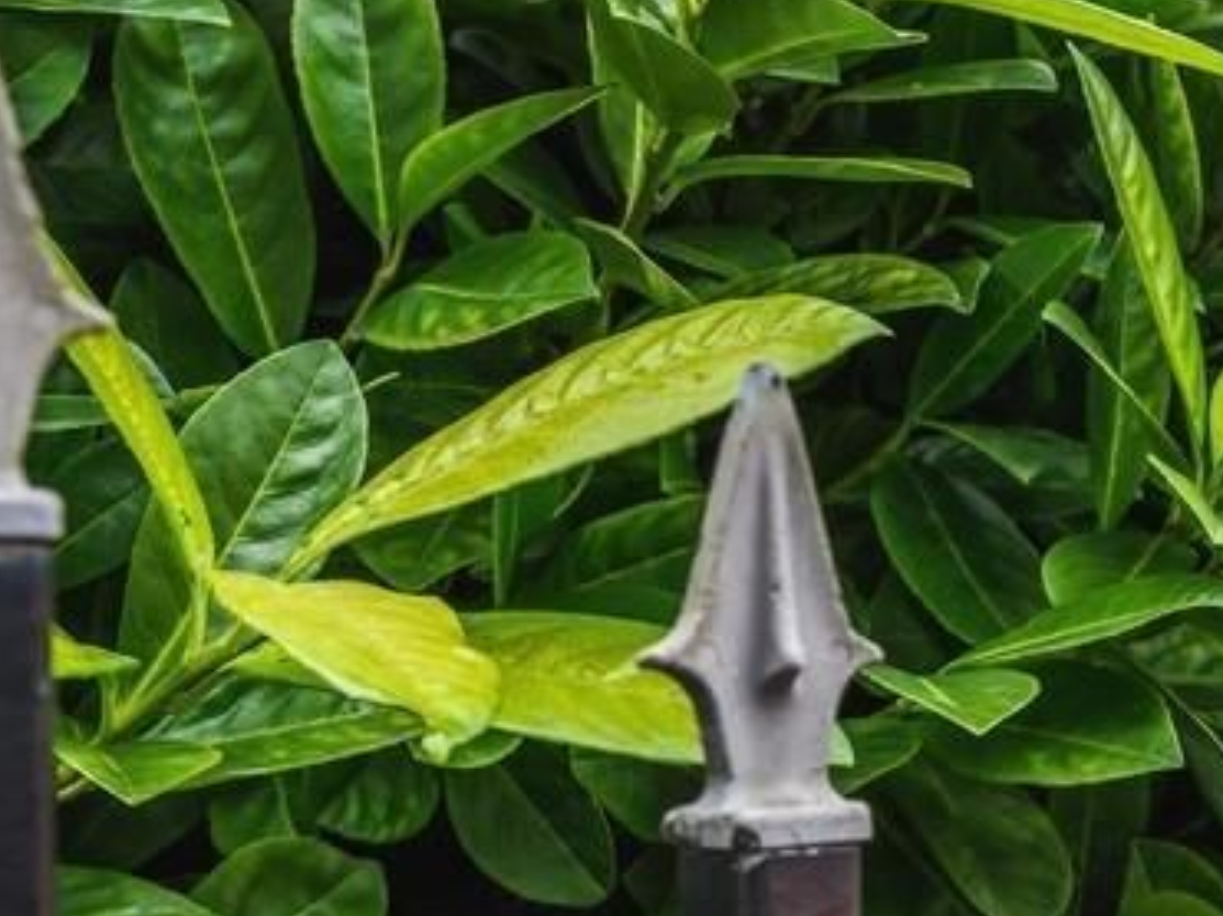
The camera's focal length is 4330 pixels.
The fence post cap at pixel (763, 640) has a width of 5.9 centimetres.
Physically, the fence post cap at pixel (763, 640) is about 12.0 centimetres in length.
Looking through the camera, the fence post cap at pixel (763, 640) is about 108.3 centimetres away.
